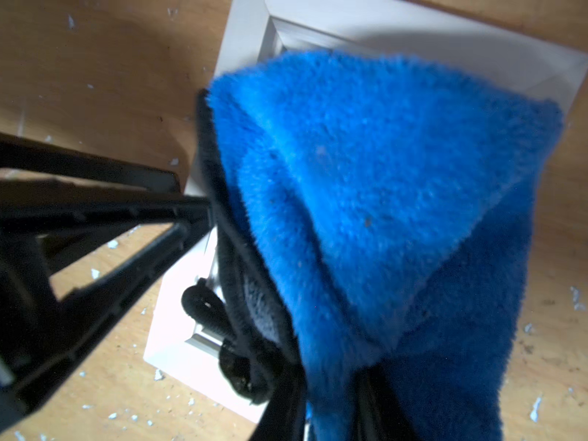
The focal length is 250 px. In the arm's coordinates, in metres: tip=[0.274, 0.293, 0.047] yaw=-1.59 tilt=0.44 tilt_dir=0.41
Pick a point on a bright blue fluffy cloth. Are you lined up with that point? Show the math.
Bright blue fluffy cloth: pixel (333, 143)
Where the gripper would land: (320, 360)
Offset right in the image ≈ 0.007 m
Offset up in the image ≈ 0.074 m
Image right, in the arm's axes = (cos(yaw), sin(yaw)) = (cos(-1.59), sin(-1.59)) = (-0.019, -1.000)
Image up, in the arm's axes = (-sin(yaw), cos(yaw)) = (1.000, -0.019)
Move = offset right × image right + offset up × image up = 0.007 × (-0.019, -1.000) + 0.074 × (1.000, -0.019) = (0.074, -0.008) m
Target = tip + move = (0.274, 0.293) + (0.074, -0.008) = (0.348, 0.285) m
Distance to move = √(0.074² + (-0.008)²) = 0.074 m
Lined up (within 0.02 m)? 0.074 ≥ 0.02, so no
